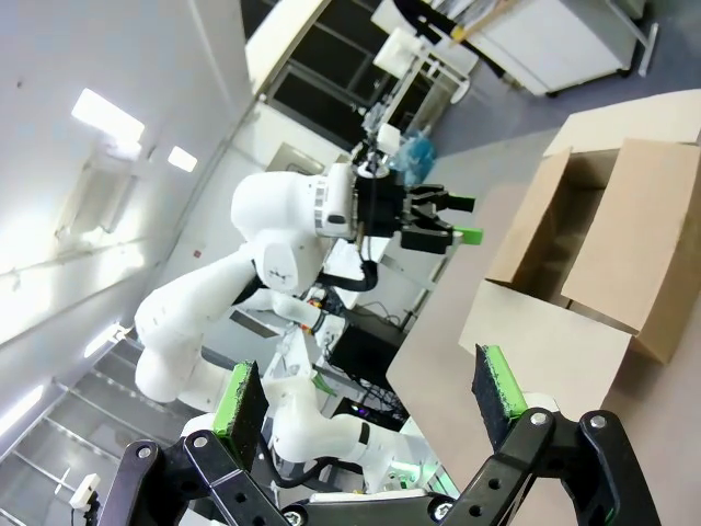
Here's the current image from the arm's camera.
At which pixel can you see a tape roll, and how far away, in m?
Tape roll not visible

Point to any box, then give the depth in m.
<581, 252>, 0.44 m

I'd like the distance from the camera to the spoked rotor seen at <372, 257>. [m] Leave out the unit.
No spoked rotor in this image

